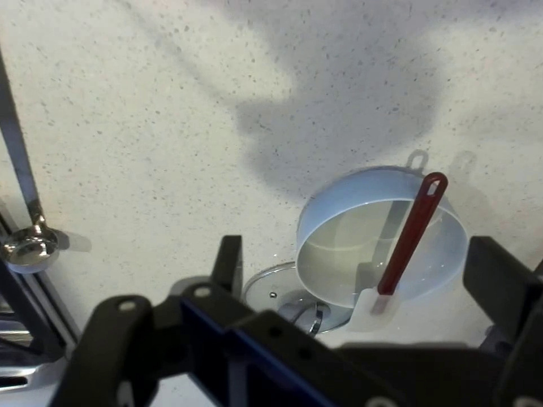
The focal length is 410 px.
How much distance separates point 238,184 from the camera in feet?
1.425

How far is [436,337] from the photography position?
66.7 centimetres

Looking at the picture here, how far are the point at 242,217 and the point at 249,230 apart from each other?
0.023m

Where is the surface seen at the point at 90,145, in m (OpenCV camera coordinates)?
(-0.173, -0.056, 0.399)

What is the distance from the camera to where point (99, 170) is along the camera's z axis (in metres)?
0.420

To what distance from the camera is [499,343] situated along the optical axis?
2.039ft

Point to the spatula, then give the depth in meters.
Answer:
(412, 237), 0.383 meters

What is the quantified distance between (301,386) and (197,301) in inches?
1.69

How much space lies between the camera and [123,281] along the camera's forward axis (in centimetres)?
54.8

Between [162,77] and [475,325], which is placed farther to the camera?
[475,325]

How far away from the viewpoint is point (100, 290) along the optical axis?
1.843 feet

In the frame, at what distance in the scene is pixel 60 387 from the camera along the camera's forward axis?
0.082 metres

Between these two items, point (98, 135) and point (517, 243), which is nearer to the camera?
point (98, 135)

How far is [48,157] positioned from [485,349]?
0.685 meters

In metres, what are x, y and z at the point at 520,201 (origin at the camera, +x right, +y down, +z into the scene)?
(0.275, -0.002, 0.458)

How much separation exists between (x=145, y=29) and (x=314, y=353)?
0.312 meters

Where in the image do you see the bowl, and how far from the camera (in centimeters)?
(336, 194), 41.5 centimeters

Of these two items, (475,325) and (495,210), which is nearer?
(495,210)

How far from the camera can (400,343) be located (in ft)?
2.232
